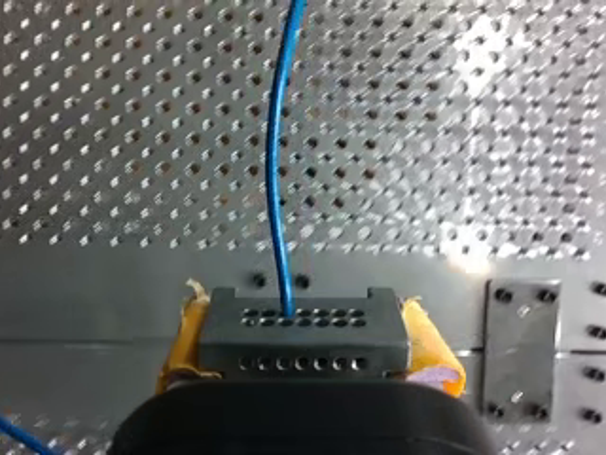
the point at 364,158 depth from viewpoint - 39.2 cm
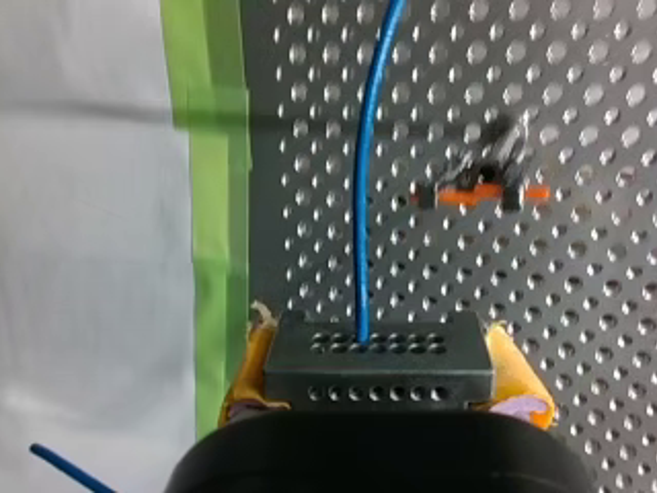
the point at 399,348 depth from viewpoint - 11.5 cm
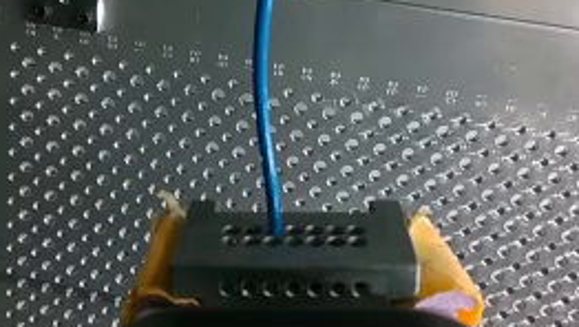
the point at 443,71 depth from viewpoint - 44.9 cm
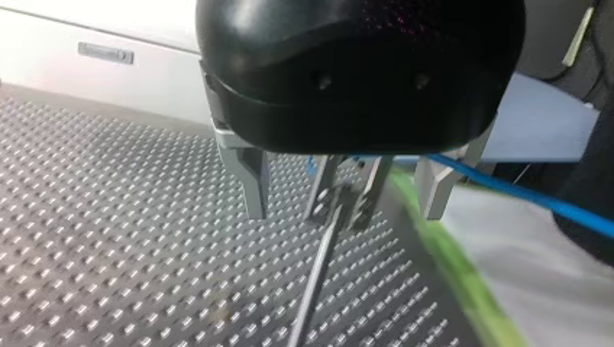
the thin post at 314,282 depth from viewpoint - 21.7 cm
